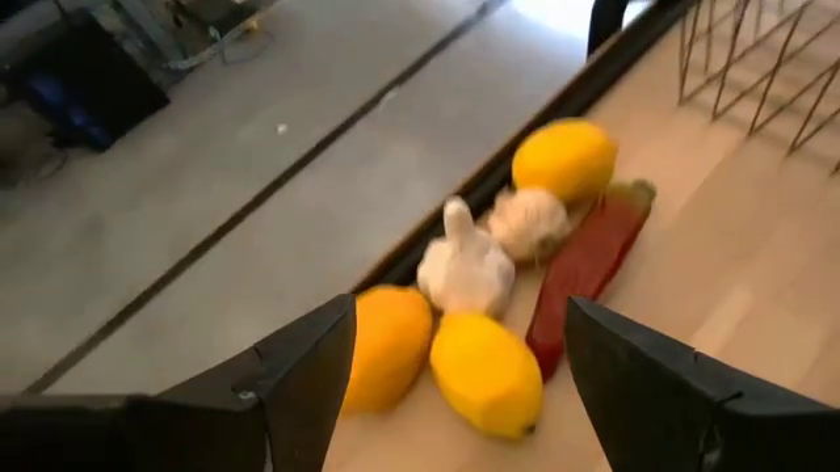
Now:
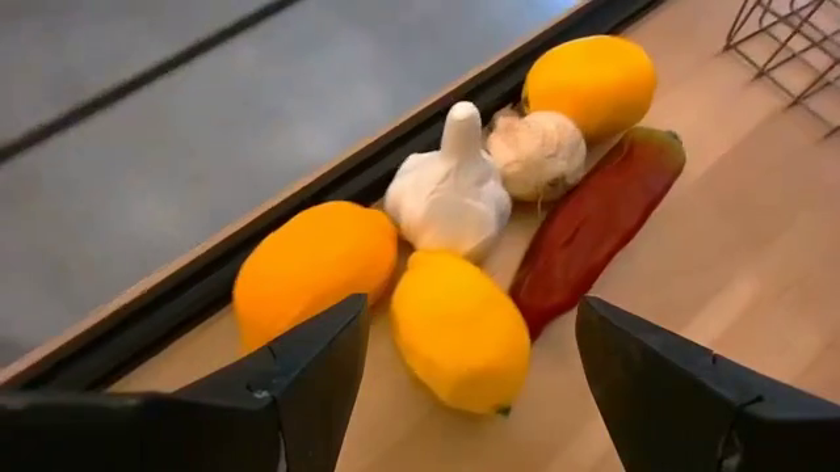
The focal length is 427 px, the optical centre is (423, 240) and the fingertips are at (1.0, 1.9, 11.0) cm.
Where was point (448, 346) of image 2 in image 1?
[473, 382]
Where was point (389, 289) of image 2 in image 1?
[428, 348]
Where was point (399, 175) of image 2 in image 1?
[423, 259]
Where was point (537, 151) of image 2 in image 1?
[523, 222]
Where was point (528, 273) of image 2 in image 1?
[536, 317]
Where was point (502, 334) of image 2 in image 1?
[514, 366]
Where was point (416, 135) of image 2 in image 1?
[435, 227]
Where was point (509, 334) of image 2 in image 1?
[521, 365]
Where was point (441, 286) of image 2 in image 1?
[463, 337]
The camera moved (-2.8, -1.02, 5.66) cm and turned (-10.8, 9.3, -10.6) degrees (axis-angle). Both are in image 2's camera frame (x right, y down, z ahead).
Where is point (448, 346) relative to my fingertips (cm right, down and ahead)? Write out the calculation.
Match in image 1: (473, 382)
Lens distortion: small
Corrected for the turn = (473, 382) rotated by (10.8, -9.3, 10.6) degrees = (384, 297)
Disparity in x = 384 - 448 = -64 px
Pixels from centre = 384 - 423 = -39 px
Depth = (focal length × move right - pixels from centre × move ahead) / disparity = (427 × (-2.8) - (-39) × 5.66) / (-64) = (-1195.6 - (-220.74)) / (-64) = -974.86 / (-64) = 15.2 cm
Right of the camera = (x - centre x) × depth / focal length = (448 - 423) × 15.2 / 427 = 0.9 cm
Down from the camera = (y - centre y) × depth / focal length = (346 - 240) × 15.2 / 427 = 3.8 cm
From the fingertips = (right, down, depth) - fingertips = (0.9, 3.8, 15.2) - (1.0, 1.9, 11.0) = (-0.1, 1.9, 4.2) cm
If I closed now, would that point be between the fingertips? no
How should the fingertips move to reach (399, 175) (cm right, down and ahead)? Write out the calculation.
Match in image 1: (423, 259)
Lens distortion: small
Corrected for the turn = (423, 259) rotated by (10.8, -9.3, 10.6) degrees = (357, 171)
Disparity in x = 357 - 399 = -42 px
Pixels from centre = 357 - 423 = -66 px
Depth = (focal length × move right - pixels from centre × move ahead) / disparity = (427 × (-2.8) - (-66) × 5.66) / (-42) = (-1195.6 - (-373.56)) / (-42) = -822.04 / (-42) = 19.6 cm
Right of the camera = (x - centre x) × depth / focal length = (399 - 423) × 19.6 / 427 = -1.1 cm
Down from the camera = (y - centre y) × depth / focal length = (175 - 240) × 19.6 / 427 = -3.0 cm
From the fingertips = (right, down, depth) - fingertips = (-1.1, -3.0, 19.6) - (1.0, 1.9, 11.0) = (-2.1, -4.9, 8.6) cm
If I closed now, would that point be between the fingertips? no
